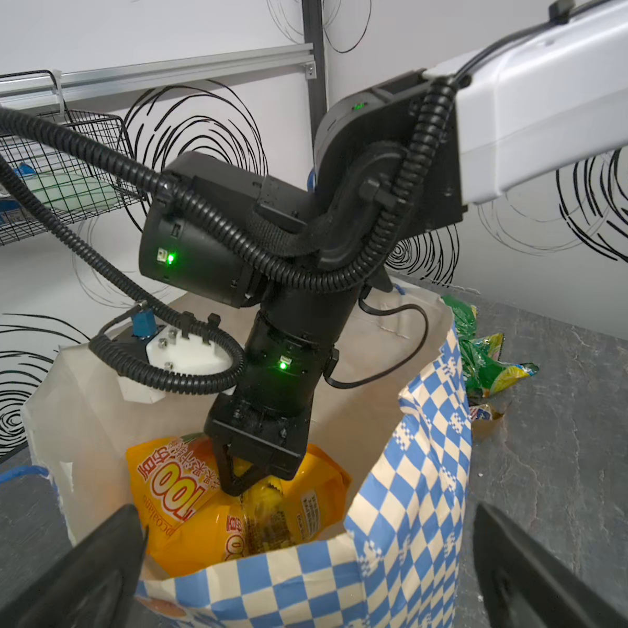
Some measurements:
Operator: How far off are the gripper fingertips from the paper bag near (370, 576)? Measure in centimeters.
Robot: 6.9
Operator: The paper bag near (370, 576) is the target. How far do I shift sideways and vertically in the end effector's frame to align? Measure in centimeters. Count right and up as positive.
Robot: 2.5, -6.1
